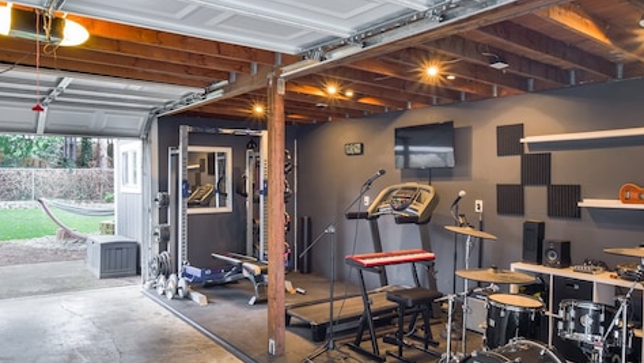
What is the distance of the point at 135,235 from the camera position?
8.33 m

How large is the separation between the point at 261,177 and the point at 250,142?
90 cm

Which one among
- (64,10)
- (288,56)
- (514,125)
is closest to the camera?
(64,10)

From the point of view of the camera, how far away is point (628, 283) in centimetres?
351

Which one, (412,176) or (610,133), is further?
(412,176)

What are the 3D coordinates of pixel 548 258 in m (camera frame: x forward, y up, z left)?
(4.23, -0.69, -2.02)

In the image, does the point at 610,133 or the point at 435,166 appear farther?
the point at 435,166

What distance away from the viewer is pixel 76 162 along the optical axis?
1406 centimetres

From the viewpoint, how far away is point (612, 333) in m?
2.86

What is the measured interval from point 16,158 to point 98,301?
31.6ft

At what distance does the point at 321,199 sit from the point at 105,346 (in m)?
4.02

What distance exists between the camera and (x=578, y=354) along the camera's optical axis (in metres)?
3.86

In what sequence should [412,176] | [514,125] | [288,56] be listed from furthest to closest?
[412,176], [514,125], [288,56]

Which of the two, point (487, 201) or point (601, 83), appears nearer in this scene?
point (601, 83)

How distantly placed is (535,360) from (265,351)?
7.85 feet

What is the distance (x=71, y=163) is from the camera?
14.0 m

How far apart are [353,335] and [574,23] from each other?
329cm

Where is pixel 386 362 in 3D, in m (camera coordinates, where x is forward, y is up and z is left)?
(3.94, -1.50, -0.54)

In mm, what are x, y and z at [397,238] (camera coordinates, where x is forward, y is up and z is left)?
(6400, -769, -1016)

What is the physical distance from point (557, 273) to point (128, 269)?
650 cm

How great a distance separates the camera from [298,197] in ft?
26.9

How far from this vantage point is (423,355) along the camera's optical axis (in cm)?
409

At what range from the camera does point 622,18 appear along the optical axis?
118 inches
